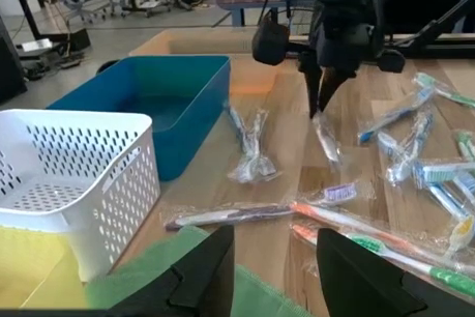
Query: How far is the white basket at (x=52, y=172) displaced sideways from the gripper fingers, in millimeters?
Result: Left 239 millimeters
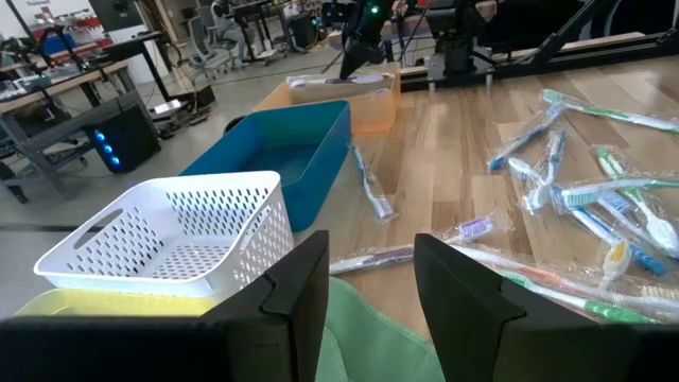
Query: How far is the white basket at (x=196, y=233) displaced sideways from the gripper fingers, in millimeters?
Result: Left 189 millimeters
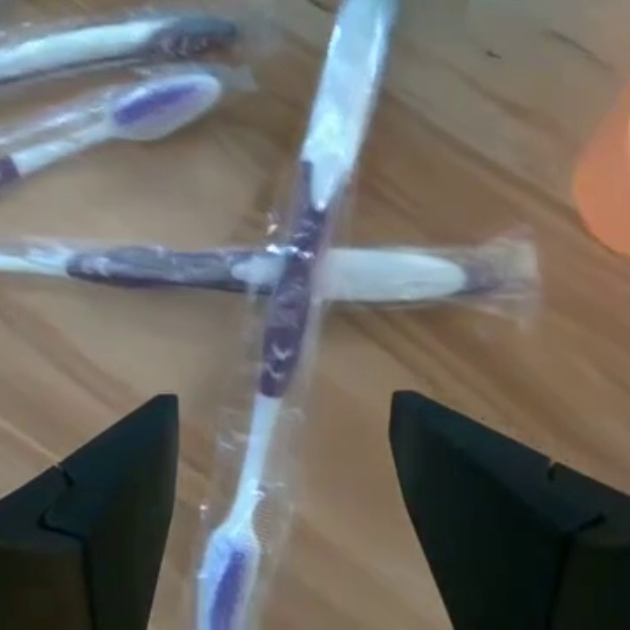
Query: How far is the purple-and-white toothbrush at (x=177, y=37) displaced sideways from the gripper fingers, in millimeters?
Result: Left 29 millimeters
